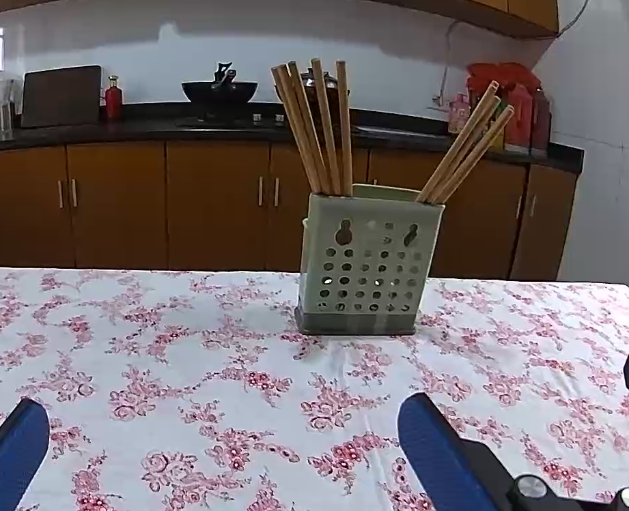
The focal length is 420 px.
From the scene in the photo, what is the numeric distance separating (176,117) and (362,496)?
1.873 m

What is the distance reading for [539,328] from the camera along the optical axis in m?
0.499

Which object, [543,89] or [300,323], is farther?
[543,89]

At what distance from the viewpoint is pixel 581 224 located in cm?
183.2

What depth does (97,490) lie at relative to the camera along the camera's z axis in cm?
20.3

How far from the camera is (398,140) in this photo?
160.4cm

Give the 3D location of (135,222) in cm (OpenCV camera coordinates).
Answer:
(-67.0, -13.1, 148.9)

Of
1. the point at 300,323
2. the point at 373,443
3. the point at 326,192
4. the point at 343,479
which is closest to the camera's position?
the point at 343,479

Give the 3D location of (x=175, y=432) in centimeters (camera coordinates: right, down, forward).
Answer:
(-9.5, 12.7, 26.8)

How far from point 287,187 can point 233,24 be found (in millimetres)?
959

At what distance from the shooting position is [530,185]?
70.23 inches

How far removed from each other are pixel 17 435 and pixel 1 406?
24.5 cm

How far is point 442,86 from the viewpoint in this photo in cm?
213.9

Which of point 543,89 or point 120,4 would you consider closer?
point 120,4

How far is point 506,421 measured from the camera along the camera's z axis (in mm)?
320

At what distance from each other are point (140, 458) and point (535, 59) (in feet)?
8.696

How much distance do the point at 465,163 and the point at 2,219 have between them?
1686 millimetres

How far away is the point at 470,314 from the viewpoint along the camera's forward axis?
52.0 centimetres

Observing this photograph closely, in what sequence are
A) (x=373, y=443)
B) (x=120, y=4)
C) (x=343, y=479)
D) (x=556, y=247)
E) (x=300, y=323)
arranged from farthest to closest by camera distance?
(x=556, y=247) → (x=120, y=4) → (x=300, y=323) → (x=373, y=443) → (x=343, y=479)

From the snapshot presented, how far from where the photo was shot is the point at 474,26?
2067mm

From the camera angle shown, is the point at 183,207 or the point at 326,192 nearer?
the point at 326,192

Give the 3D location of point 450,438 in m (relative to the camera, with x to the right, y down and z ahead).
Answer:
(0.035, 0.043, 0.092)

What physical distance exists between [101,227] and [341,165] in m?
1.377
